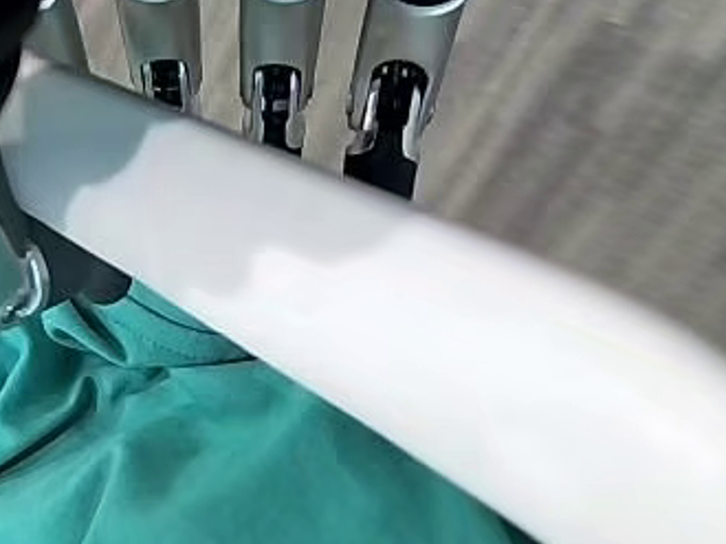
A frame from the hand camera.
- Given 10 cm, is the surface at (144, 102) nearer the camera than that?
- yes
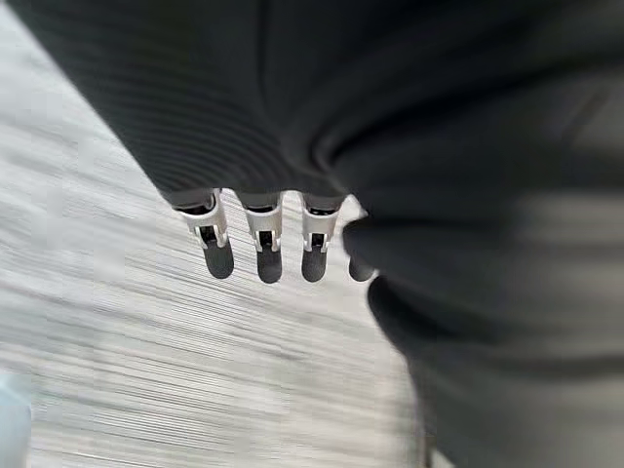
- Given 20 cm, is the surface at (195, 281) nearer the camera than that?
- no
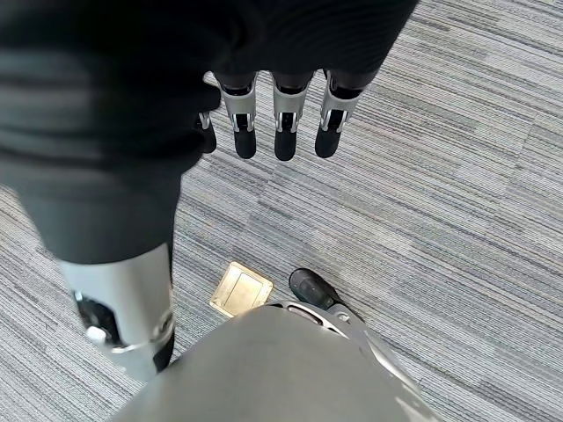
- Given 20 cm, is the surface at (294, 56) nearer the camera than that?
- yes
